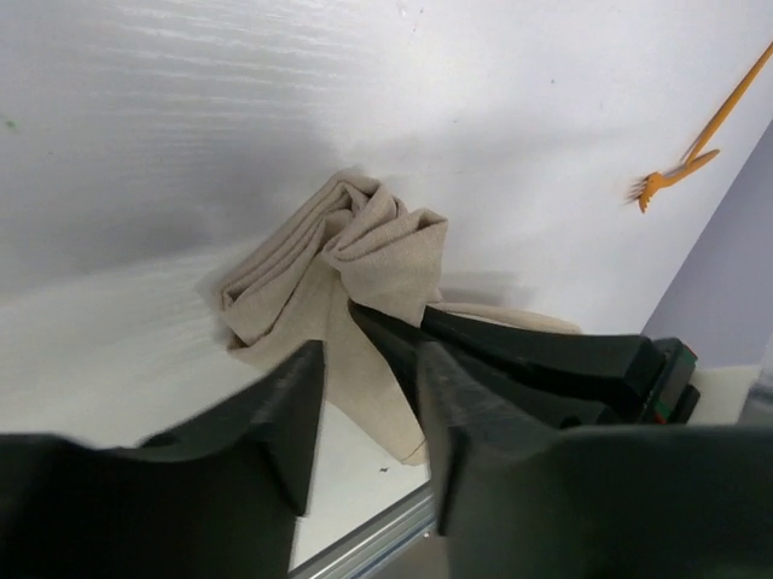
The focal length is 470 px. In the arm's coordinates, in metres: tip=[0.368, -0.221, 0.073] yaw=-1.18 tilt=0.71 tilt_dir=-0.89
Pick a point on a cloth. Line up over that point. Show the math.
Cloth: at (353, 244)
Where the gripper would land: (287, 270)
Gap right in the image ≈ 0.020 m
Gap up in the image ≈ 0.011 m
Image right, in the arm's axes = (cos(yaw), sin(yaw)) = (cos(-1.18), sin(-1.18)) = (0.381, -0.925)
Image up, in the arm's axes = (-sin(yaw), cos(yaw)) = (0.925, 0.381)
Move = gap right × image right + gap up × image up = 0.020 × (0.381, -0.925) + 0.011 × (0.925, 0.381) = (0.018, -0.014) m
Target = tip + move = (0.368, -0.221) + (0.018, -0.014) = (0.386, -0.235) m
Distance to move = √(0.018² + (-0.014)²) = 0.023 m
Lined up before moving (within 0.02 m)? 0.023 ≥ 0.02, so no
